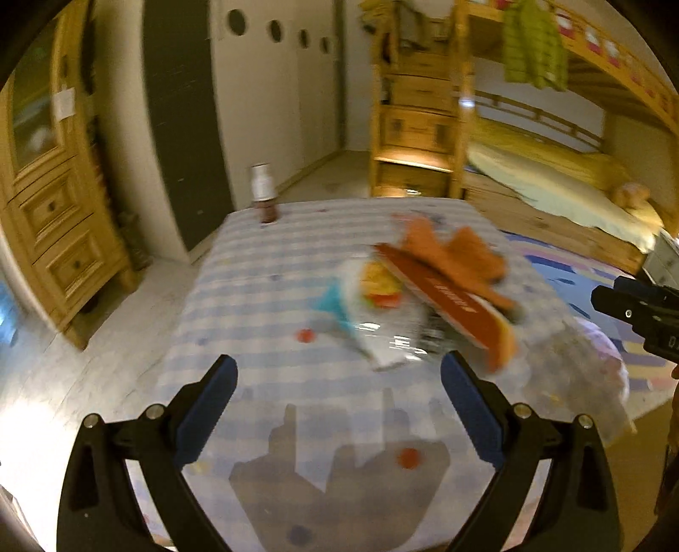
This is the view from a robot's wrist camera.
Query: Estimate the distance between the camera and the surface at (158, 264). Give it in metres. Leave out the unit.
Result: 1.050
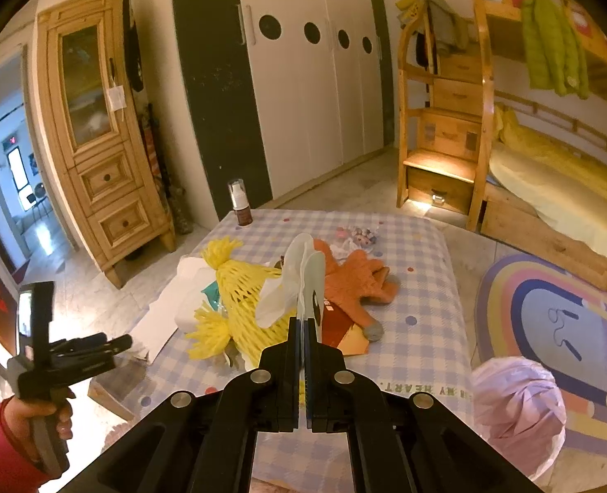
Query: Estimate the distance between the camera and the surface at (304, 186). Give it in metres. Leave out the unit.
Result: 1.666
